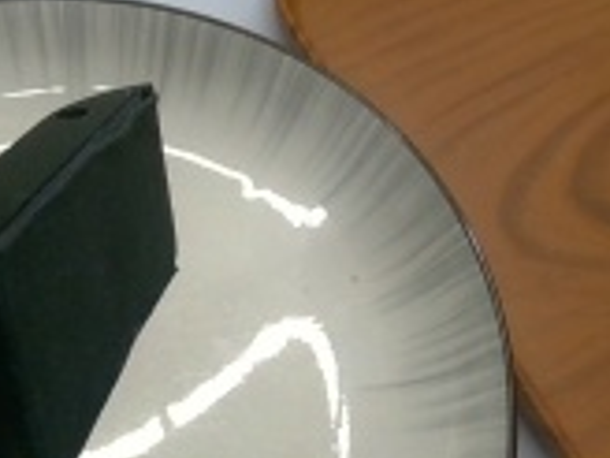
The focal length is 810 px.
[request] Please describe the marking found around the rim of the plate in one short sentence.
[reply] The rim bears grey, brush-like streaks that radiate outwards.
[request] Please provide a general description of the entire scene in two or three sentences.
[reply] A glossy, pale plate with a streaked grey border and a dark edge occupies much of the view, with bright reflections on its surface. A dark, angular object, which may be part of the gripper, extends over it from the left. A brown wooden surface with visible grain lies to the right.
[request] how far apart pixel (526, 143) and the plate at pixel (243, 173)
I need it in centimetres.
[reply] Estimated: 8.5 cm.
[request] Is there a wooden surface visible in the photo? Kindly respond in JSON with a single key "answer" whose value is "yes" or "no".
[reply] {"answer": "yes"}
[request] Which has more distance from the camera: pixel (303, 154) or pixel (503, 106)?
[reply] Pixel (503, 106) is the farther one.
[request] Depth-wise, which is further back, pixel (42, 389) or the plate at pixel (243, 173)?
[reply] the plate at pixel (243, 173)
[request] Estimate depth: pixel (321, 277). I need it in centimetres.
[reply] Pixel (321, 277) sits about 20.0 cm away.
